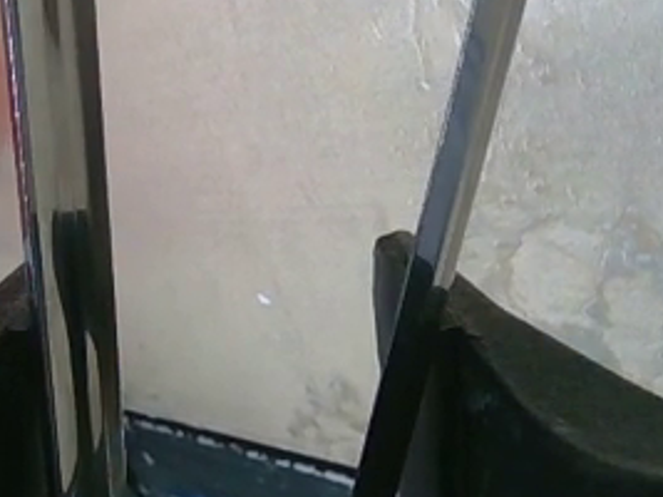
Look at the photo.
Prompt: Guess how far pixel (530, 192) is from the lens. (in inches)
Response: 9.6 inches

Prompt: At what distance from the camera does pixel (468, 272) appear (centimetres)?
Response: 28.0 centimetres

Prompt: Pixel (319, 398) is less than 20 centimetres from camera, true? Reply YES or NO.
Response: NO

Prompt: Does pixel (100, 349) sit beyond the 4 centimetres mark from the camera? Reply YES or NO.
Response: YES

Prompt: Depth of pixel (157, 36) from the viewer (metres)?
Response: 0.282 metres

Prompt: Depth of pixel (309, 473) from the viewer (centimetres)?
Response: 44.5 centimetres

